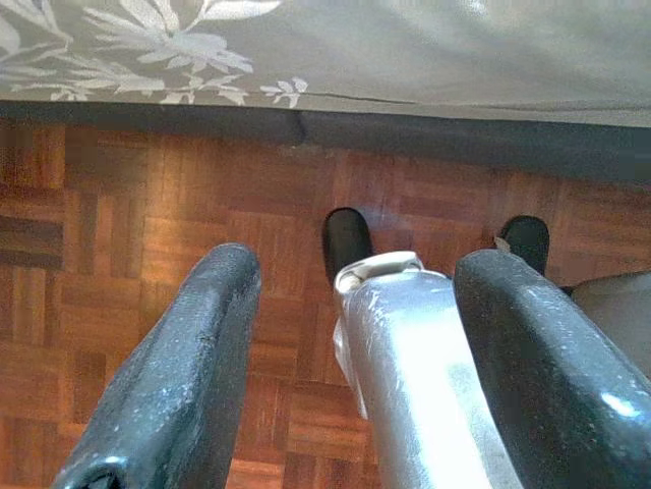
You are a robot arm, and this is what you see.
The point at (230, 49) vs the point at (506, 230), which is nearer the lens? -> The point at (230, 49)
depth from camera for the point at (143, 159)
Say it as you would aloud. -> Sixty-six centimetres
Please report the distance between the lens and the point at (431, 409). Say it as you would aloud. -> Twelve centimetres
How far is the point at (143, 159) away from the point at (558, 77)? Say it as you would aloud. -> Sixty centimetres
From where the camera stands, is the point at (28, 378) or the point at (558, 77) closer? -> The point at (558, 77)
distance from camera to the point at (261, 24)? Say it as you would aloud. -> Twenty-two centimetres
